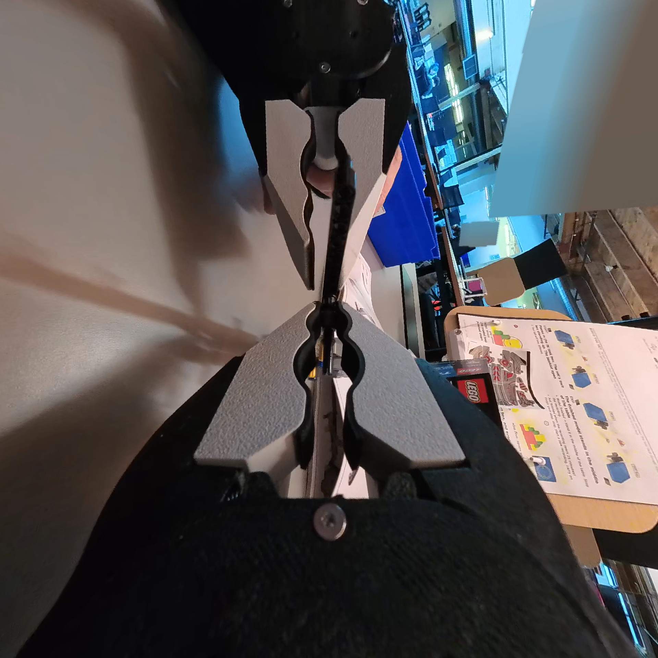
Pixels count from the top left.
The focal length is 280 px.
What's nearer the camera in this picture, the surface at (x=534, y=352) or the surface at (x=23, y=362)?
the surface at (x=23, y=362)
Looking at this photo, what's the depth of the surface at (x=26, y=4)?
12.1 centimeters
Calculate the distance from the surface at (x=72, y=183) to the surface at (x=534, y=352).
59.1 centimeters
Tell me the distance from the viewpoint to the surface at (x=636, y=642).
400.3 centimeters
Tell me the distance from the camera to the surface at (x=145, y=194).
15.1 centimeters
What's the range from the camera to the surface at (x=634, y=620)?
410.6 centimeters
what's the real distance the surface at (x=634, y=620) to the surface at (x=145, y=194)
752.0 centimeters
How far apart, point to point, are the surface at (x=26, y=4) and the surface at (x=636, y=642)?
762.5 centimeters
